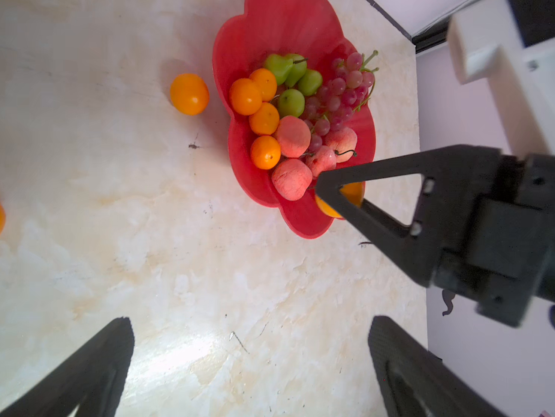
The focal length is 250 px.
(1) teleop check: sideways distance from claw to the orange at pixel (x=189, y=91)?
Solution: Left: 4.7 cm.
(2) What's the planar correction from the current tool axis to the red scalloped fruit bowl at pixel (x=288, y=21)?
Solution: Right: 4.9 cm and up: 11.9 cm.
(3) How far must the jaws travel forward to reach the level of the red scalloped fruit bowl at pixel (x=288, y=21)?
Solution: About 26.7 cm.
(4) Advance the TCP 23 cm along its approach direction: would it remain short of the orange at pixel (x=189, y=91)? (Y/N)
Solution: N.
